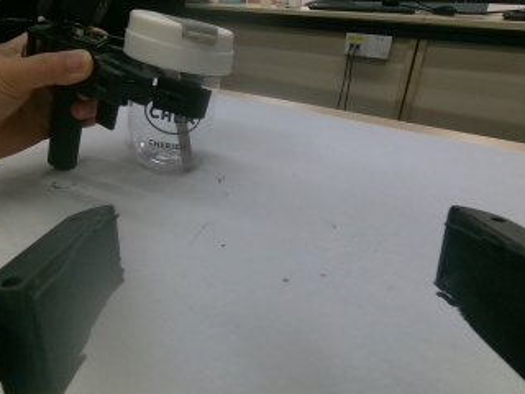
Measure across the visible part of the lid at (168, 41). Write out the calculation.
Physical size: about 7.5 cm
Opposite edges: (127, 33), (231, 55)
Size in pixels = sqrt((231 - 127)^2 + (55 - 33)^2) = 106 px
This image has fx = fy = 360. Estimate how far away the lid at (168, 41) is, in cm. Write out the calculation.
Distance from the camera = focal length * physical size / size in pixels = 360 * 7.5 / 106 = 25.5 cm
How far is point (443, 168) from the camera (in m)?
0.33
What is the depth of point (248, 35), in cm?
153.5
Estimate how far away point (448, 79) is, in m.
1.31
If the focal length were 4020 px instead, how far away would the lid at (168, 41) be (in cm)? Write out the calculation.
Distance from the camera = focal length * physical size / size in pixels = 4020 * 7.5 / 106 = 284.4 cm
